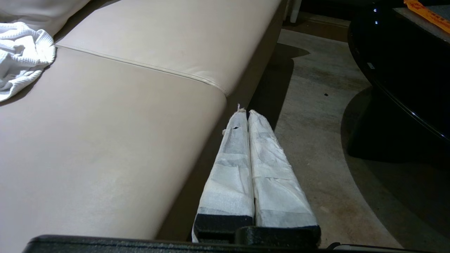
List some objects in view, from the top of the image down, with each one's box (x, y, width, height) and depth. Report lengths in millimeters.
black glossy table: [347, 0, 103, 162]; 570 mm
white knitted cloth: [0, 22, 56, 79]; 500 mm

